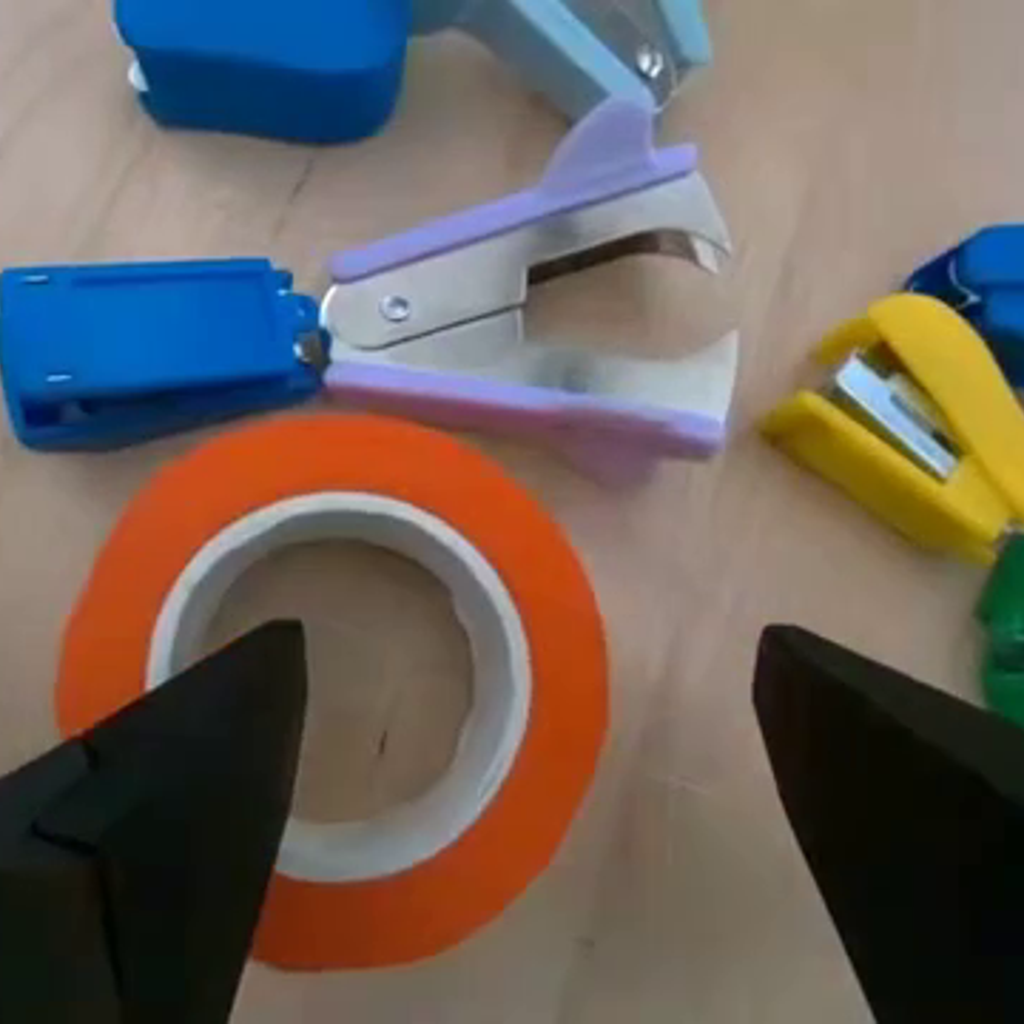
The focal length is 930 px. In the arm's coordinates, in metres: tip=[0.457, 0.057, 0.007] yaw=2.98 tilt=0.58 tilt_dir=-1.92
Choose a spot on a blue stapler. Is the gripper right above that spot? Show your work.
Blue stapler: pixel (143, 348)
Going straight down, the gripper lands at: (544, 668)
Offset right in the picture ≈ -0.048 m
Offset up in the picture ≈ 0.036 m
Picture right, in the arm's axes = (cos(yaw), sin(yaw)) = (cos(2.98), sin(2.98)) = (-0.987, 0.161)
Picture up, in the arm's axes = (-sin(yaw), cos(yaw)) = (-0.161, -0.987)
Move = offset right × picture right + offset up × picture up = -0.048 × (-0.987, 0.161) + 0.036 × (-0.161, -0.987) = (0.042, -0.043) m
New position = tip + move = (0.457, 0.057) + (0.042, -0.043) = (0.499, 0.014) m
Distance to move = √(0.042² + (-0.043)²) = 0.060 m
Lined up (within 0.02 m)? 0.060 ≥ 0.02, so no
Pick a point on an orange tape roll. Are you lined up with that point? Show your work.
Orange tape roll: pixel (337, 675)
Going straight down, the gripper lands at: (544, 668)
Offset right in the picture ≈ -0.024 m
Offset up in the picture ≈ -0.001 m
Picture right, in the arm's axes = (cos(yaw), sin(yaw)) = (cos(2.98), sin(2.98)) = (-0.987, 0.161)
Picture up, in the arm's axes = (-sin(yaw), cos(yaw)) = (-0.161, -0.987)
Move = offset right × picture right + offset up × picture up = -0.024 × (-0.987, 0.161) + (-0.001) × (-0.161, -0.987) = (0.024, -0.003) m
New position = tip + move = (0.457, 0.057) + (0.024, -0.003) = (0.481, 0.054) m
Distance to move = √(0.024² + (-0.003)²) = 0.024 m
Lined up (within 0.02 m)? 0.024 ≥ 0.02, so no
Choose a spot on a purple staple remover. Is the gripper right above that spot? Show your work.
Purple staple remover: pixel (448, 288)
Going straight down, the gripper lands at: (544, 668)
Offset right in the picture ≈ -0.011 m
Offset up in the picture ≈ 0.050 m
Picture right, in the arm's axes = (cos(yaw), sin(yaw)) = (cos(2.98), sin(2.98)) = (-0.987, 0.161)
Picture up, in the arm's axes = (-sin(yaw), cos(yaw)) = (-0.161, -0.987)
Move = offset right × picture right + offset up × picture up = -0.011 × (-0.987, 0.161) + 0.050 × (-0.161, -0.987) = (0.003, -0.051) m
New position = tip + move = (0.457, 0.057) + (0.003, -0.051) = (0.460, 0.006) m
Distance to move = √(0.003² + (-0.051)²) = 0.051 m
Lined up (within 0.02 m)? 0.051 ≥ 0.02, so no
